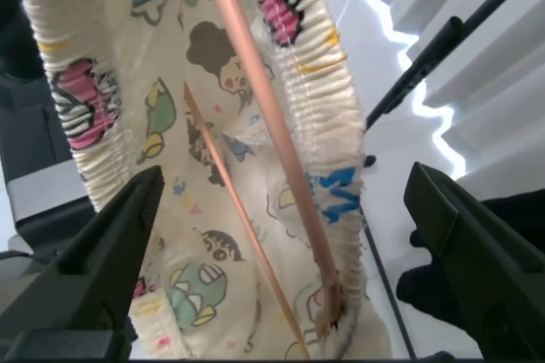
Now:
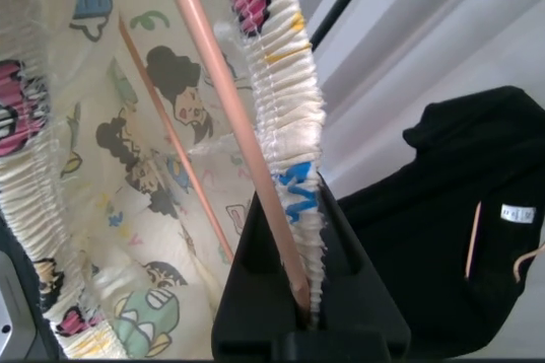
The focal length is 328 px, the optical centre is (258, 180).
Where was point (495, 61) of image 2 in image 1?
out of view
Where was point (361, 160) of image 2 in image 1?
[517, 149]
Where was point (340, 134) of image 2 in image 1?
[489, 115]
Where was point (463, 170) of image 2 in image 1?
out of view
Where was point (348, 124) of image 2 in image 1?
[503, 103]
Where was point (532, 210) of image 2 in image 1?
out of view
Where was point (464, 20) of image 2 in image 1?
out of view
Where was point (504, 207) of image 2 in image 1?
out of view
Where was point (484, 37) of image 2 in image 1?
out of view
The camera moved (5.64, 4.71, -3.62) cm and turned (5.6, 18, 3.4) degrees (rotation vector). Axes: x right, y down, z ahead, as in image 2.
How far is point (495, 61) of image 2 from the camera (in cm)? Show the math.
Match in image 1: out of view, so can't triangulate
Depth by eye ≈ 72.8 cm
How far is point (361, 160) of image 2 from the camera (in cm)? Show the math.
Match in image 1: (517, 149)
Lens distortion: too large to triangulate
Depth by eye ≈ 115.2 cm
